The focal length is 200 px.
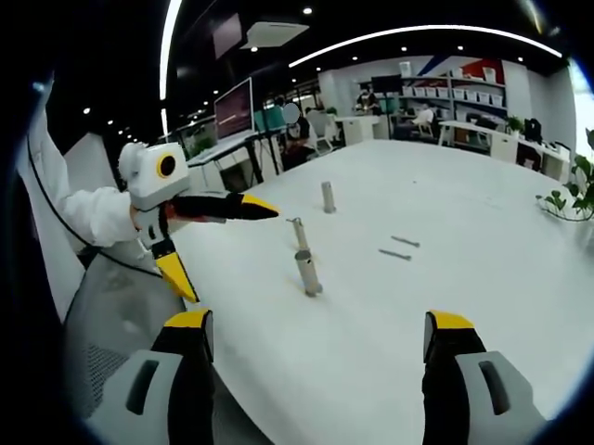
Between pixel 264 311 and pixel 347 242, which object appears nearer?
pixel 264 311

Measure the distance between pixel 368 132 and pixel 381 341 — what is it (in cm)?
378.1

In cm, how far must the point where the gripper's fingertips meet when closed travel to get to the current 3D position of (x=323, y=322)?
10.1

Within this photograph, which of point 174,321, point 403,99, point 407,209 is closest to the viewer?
point 174,321

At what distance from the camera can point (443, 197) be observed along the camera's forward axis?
1.282 feet

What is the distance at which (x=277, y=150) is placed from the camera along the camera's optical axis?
227.8cm

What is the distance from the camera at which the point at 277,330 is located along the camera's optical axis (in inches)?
8.30

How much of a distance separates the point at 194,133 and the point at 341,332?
18.746 feet

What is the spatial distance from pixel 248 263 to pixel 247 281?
43 mm

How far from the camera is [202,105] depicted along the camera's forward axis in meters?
3.957

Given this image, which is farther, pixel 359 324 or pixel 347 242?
pixel 347 242

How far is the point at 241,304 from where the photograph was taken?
9.96 inches

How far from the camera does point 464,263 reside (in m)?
0.223

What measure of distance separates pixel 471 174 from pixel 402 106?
5.403 metres

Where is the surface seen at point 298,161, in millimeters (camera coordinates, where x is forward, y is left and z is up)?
(2485, 149, 856)

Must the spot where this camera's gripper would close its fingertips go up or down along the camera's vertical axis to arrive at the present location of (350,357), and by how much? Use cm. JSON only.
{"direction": "down", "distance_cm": 7.3}

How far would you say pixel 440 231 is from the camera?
296 mm

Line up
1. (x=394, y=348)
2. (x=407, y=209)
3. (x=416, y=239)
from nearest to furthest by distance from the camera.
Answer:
(x=394, y=348)
(x=416, y=239)
(x=407, y=209)

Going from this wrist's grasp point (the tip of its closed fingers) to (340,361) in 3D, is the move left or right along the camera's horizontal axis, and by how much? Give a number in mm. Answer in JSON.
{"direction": "right", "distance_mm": 27}

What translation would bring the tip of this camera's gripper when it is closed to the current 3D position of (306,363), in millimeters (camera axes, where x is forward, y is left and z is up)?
(44, 7, -82)

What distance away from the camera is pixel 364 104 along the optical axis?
156.30 inches

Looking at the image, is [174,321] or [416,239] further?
[416,239]

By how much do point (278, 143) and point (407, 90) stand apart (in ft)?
14.267

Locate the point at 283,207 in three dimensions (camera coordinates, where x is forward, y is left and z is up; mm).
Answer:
(491, 66, 49)

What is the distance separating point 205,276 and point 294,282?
175 millimetres

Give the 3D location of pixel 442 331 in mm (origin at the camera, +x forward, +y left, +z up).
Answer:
(67, -62, -49)

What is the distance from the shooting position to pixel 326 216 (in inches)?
16.29
